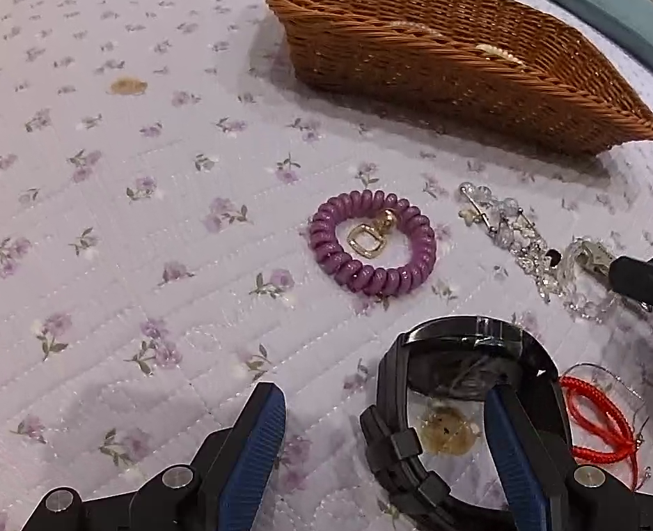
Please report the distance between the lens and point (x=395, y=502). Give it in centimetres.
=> 11.2 cm.
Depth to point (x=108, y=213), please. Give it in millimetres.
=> 154 mm.
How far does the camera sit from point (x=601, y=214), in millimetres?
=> 244 mm.
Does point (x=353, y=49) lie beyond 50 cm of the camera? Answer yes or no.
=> No.
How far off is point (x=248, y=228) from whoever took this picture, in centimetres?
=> 16.7 cm.
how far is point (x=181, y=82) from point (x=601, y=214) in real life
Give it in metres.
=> 0.276 m.
